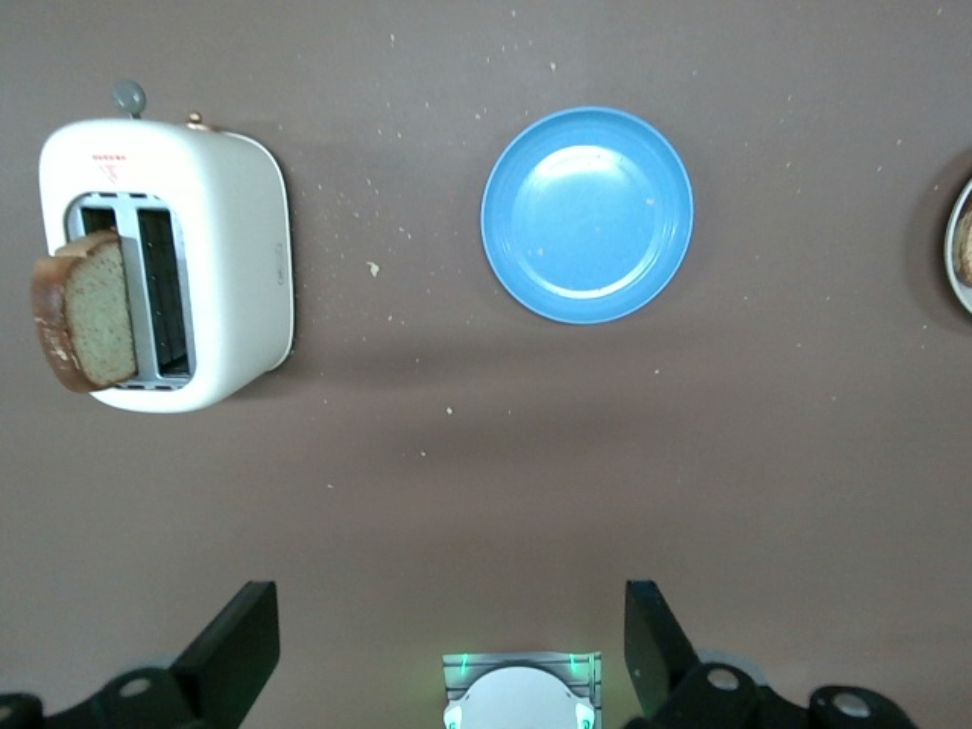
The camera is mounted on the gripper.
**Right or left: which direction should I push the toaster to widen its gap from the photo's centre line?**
left

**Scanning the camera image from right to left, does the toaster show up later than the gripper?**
yes

